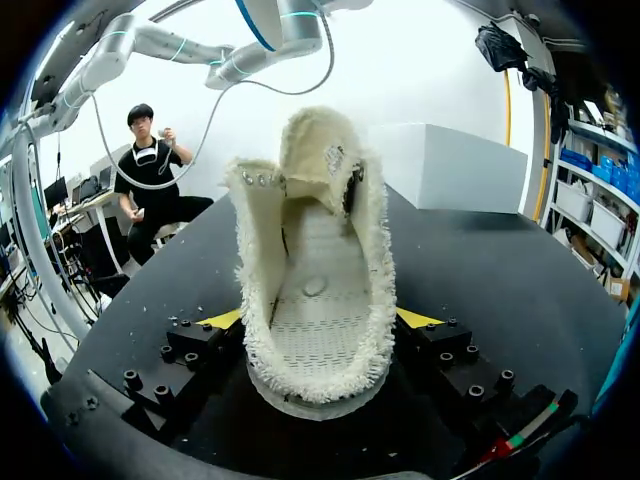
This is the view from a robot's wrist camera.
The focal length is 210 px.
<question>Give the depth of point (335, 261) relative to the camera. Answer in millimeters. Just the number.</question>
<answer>178</answer>
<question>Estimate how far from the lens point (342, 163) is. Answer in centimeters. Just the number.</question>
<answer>14.3</answer>
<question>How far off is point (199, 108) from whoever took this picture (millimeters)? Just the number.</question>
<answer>1214</answer>
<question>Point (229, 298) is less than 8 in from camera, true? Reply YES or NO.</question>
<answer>YES.</answer>
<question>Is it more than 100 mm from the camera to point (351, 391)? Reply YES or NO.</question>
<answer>NO.</answer>
